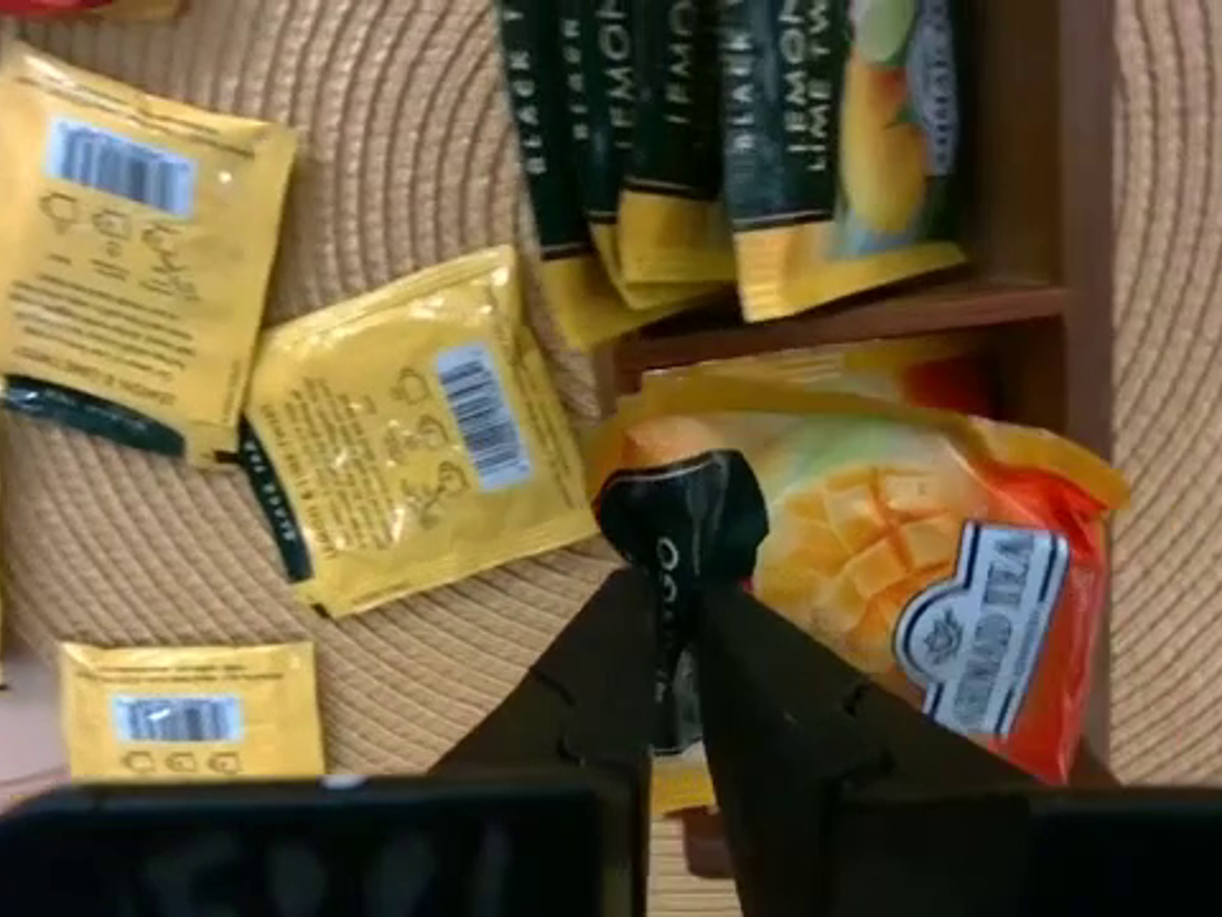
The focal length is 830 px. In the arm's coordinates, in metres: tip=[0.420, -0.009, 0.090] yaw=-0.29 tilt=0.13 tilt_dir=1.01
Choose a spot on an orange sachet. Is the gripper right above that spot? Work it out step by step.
Orange sachet: at (933, 576)
Going straight down, the gripper lands at: (642, 478)
Offset right in the picture ~ 0.027 m
Offset up in the picture ~ 0.009 m, after correcting for the viewing angle (in raw pixels, the point is below the landing spot)
Picture right, in the arm's axes = (cos(yaw), sin(yaw)) = (cos(-0.29), sin(-0.29)) = (0.958, -0.286)
Picture up, in the arm's axes = (-sin(yaw), cos(yaw)) = (0.286, 0.958)
Move = offset right * picture right + offset up * picture up = 0.027 * (0.958, -0.286) + 0.009 * (0.286, 0.958) = (0.028, 0.001) m
Target = tip + move = (0.420, -0.009) + (0.028, 0.001) = (0.448, -0.008) m
Distance to move = sqrt(0.028**2 + 0.001**2) = 0.028 m
Lined up (within 0.02 m)? 0.028 >= 0.02, so no
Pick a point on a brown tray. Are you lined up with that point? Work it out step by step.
Brown tray: at (1085, 278)
Going straight down, the gripper lands at: (642, 478)
Offset right in the picture ~ 0.064 m
Offset up in the picture ~ 0.043 m
Picture right, in the arm's axes = (cos(yaw), sin(yaw)) = (cos(-0.29), sin(-0.29)) = (0.958, -0.286)
Picture up, in the arm's axes = (-sin(yaw), cos(yaw)) = (0.286, 0.958)
Move = offset right * picture right + offset up * picture up = 0.064 * (0.958, -0.286) + 0.043 * (0.286, 0.958) = (0.074, 0.023) m
Target = tip + move = (0.420, -0.009) + (0.074, 0.023) = (0.494, 0.014) m
Distance to move = sqrt(0.074**2 + 0.023**2) = 0.077 m
Lined up (within 0.02 m)? 0.077 >= 0.02, so no
